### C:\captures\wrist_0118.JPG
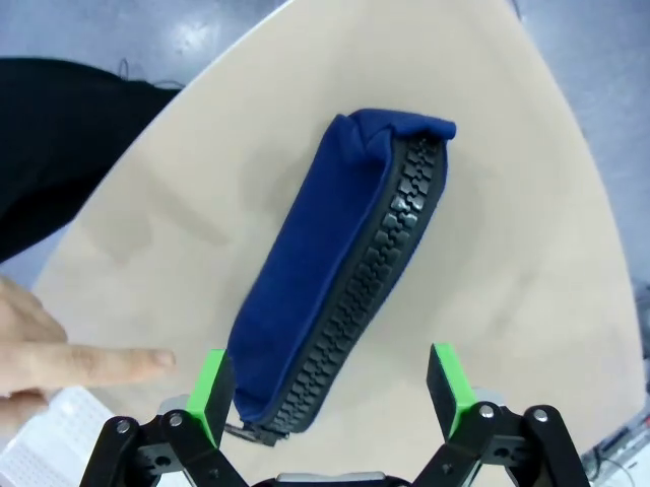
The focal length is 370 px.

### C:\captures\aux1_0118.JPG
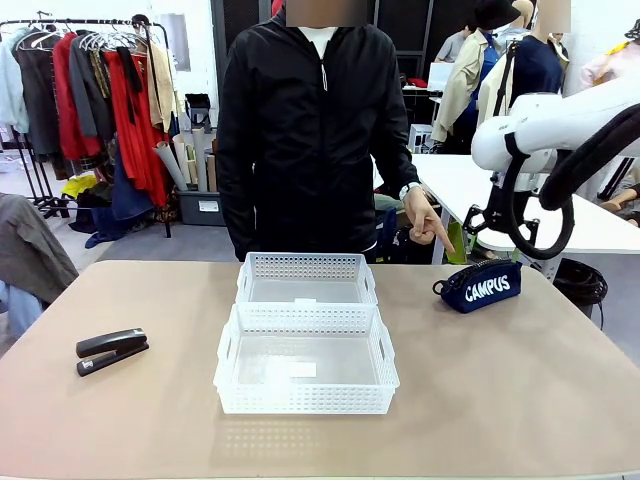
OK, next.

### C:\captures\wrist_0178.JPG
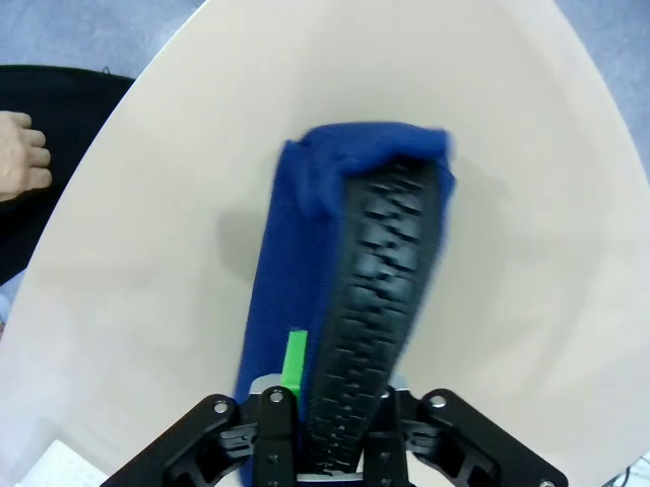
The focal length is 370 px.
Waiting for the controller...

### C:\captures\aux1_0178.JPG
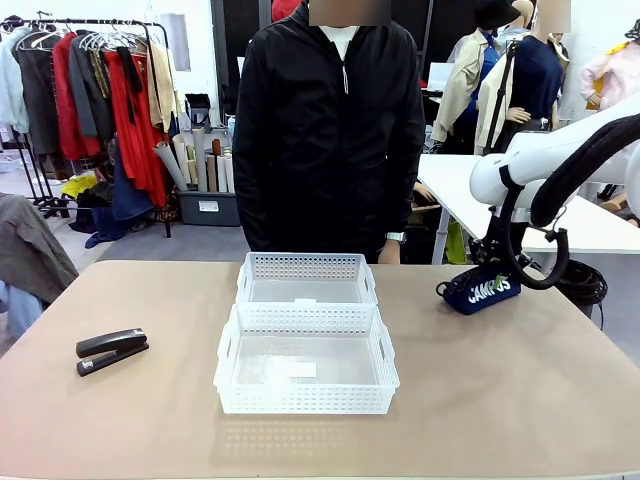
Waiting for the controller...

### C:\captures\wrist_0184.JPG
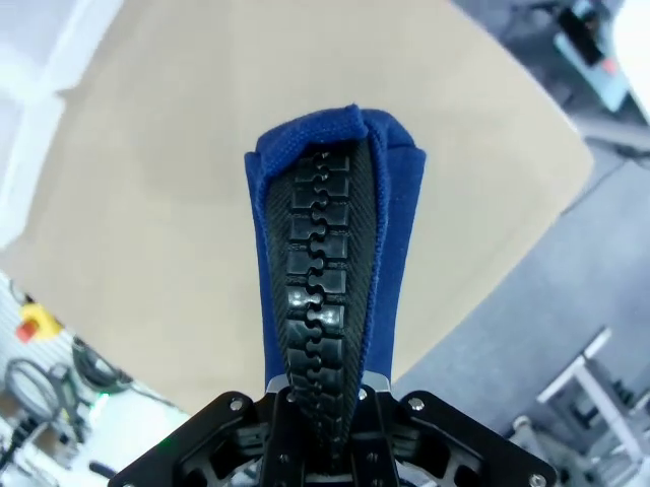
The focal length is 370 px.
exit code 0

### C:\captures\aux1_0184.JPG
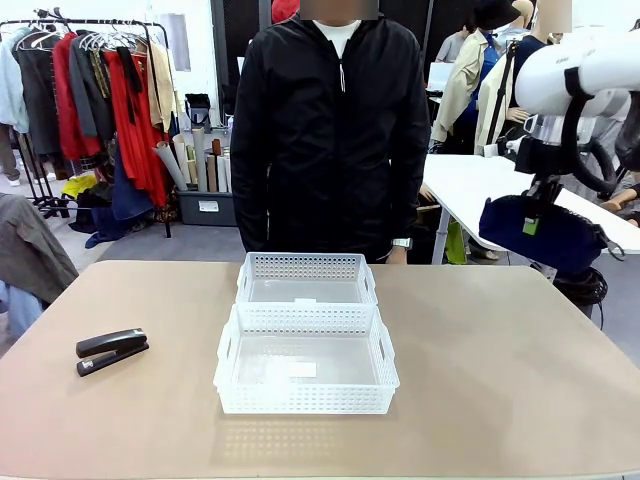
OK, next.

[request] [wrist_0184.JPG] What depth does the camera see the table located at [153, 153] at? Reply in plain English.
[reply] The picture puts the table located at [153, 153] at a depth of 13.2 inches.
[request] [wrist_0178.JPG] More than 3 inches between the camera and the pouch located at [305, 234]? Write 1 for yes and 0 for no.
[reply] 1
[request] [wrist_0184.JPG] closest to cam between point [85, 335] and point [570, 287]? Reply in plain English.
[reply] From the camera's viewpoint, the closer of point [85, 335] and point [570, 287] is point [85, 335].
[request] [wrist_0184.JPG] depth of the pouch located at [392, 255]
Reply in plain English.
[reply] The distance from the camera to the pouch located at [392, 255] is 5.2 inches.
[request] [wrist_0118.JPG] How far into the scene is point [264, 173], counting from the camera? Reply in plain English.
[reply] Point [264, 173] lies at roughly 9.2 inches from the camera.
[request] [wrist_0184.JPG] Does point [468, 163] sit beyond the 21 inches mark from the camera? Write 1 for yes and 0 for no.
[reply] 0
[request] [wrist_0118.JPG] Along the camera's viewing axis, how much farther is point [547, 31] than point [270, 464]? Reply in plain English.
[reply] Seen from the camera, point [547, 31] lies further off than point [270, 464] by about 22.4 inches.
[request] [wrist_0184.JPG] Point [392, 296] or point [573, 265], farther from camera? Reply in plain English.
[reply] Ranking point [392, 296] and point [573, 265] by depth, the farther comes out as point [573, 265].
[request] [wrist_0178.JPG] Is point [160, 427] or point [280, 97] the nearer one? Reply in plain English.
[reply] Between point [280, 97] and point [160, 427], the nearer to the camera turns out to be point [280, 97].
